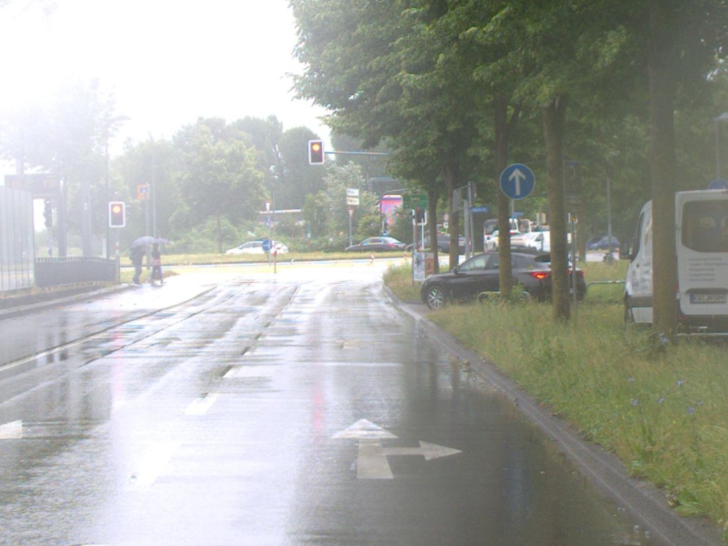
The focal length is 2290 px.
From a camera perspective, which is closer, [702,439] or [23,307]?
[702,439]

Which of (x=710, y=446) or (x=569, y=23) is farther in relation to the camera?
(x=569, y=23)

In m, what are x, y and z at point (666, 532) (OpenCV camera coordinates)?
(1.65, 1.41, 12.54)

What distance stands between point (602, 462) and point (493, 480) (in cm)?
2215

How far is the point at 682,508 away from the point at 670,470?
1.62 metres

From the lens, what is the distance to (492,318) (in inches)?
1510

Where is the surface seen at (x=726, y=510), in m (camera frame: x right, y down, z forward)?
(1.80, 1.18, 11.41)

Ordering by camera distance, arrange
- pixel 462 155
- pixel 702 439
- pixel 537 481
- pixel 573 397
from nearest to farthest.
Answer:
pixel 702 439 → pixel 573 397 → pixel 537 481 → pixel 462 155

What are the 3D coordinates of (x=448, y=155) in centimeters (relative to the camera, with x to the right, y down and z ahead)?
(225, -313, 6132)

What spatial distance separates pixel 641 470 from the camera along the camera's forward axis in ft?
49.0

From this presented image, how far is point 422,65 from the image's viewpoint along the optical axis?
3522 cm

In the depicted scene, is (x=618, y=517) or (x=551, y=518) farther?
(x=551, y=518)

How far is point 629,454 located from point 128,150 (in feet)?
192

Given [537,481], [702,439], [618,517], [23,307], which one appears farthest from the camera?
[23,307]

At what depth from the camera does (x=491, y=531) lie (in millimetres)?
37876

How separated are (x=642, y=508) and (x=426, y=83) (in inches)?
903

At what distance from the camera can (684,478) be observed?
42.5ft

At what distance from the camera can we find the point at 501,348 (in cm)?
3169

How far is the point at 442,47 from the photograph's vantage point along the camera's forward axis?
40.5 metres

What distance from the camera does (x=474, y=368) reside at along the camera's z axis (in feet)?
103

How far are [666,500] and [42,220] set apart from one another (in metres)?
47.4

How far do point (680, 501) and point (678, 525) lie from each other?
2.12ft

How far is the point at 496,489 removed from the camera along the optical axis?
3807cm
